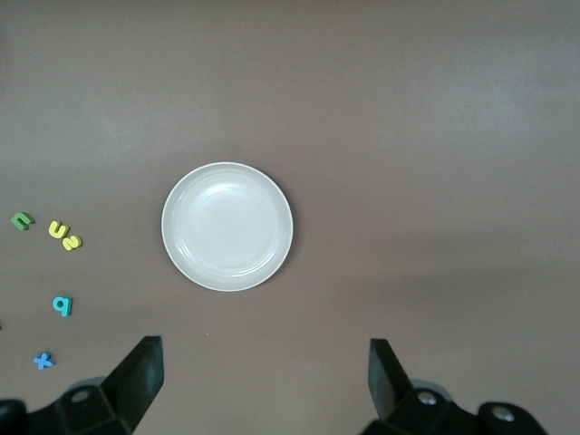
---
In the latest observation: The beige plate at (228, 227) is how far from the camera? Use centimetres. 55.0
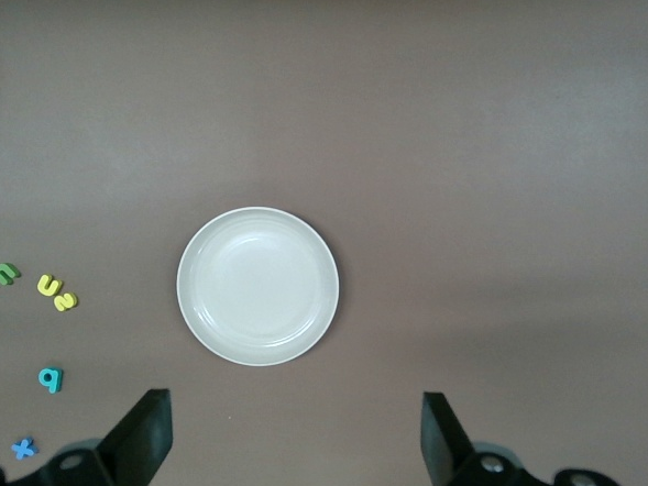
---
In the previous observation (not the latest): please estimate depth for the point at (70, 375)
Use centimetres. 59.4
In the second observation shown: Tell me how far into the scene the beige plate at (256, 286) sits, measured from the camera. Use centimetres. 54.2
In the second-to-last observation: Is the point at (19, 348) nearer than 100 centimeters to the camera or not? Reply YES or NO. YES
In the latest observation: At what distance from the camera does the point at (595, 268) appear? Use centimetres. 53.9
